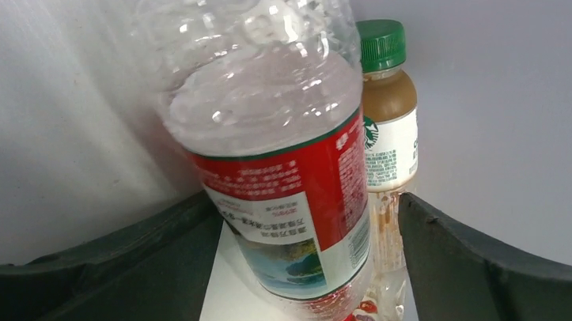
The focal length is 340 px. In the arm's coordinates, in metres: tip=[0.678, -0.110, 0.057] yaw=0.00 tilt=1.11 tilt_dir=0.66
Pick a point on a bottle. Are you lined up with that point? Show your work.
Bottle: at (388, 90)
Spot straight below the gripper: (306, 197)
Offset right in the image ≈ 0.059 m
Offset up in the image ≈ 0.041 m
Image right, in the arm's axes = (cos(yaw), sin(yaw)) = (cos(0.00), sin(0.00)) = (1.000, 0.000)
Image up, in the arm's axes = (-sin(yaw), cos(yaw)) = (0.000, 1.000)
Move = offset right * image right + offset up * image up = 0.059 * (1.000, 0.000) + 0.041 * (0.000, 1.000) = (0.059, 0.041) m
New position = tip + move = (0.678, -0.110) + (0.059, 0.041) = (0.737, -0.069) m
Distance to move = sqrt(0.059^2 + 0.041^2) = 0.072 m
Lined up (within 0.02 m)? 0.072 >= 0.02, so no
